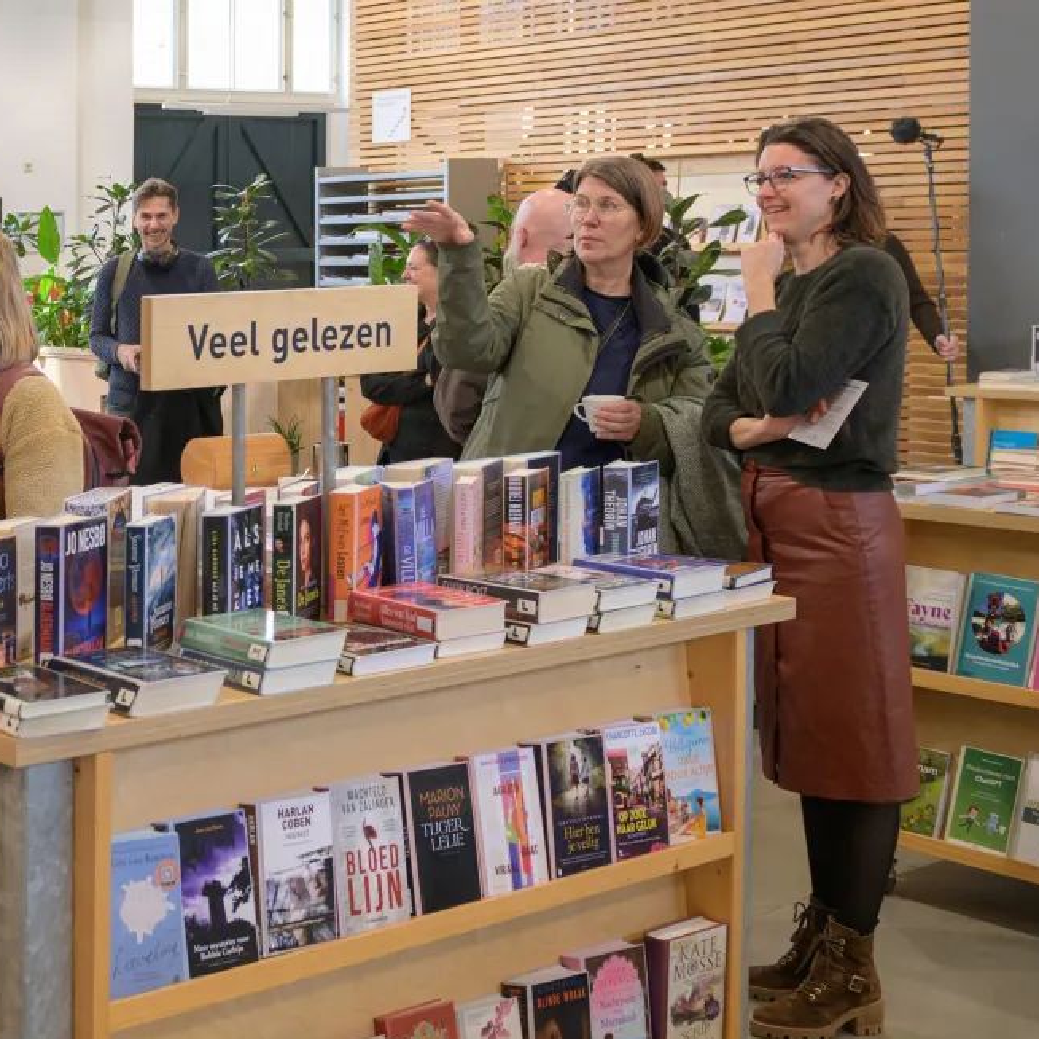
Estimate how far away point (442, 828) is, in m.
2.779
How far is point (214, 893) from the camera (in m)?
2.510
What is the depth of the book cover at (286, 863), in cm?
260.0
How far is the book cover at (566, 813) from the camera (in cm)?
297.5
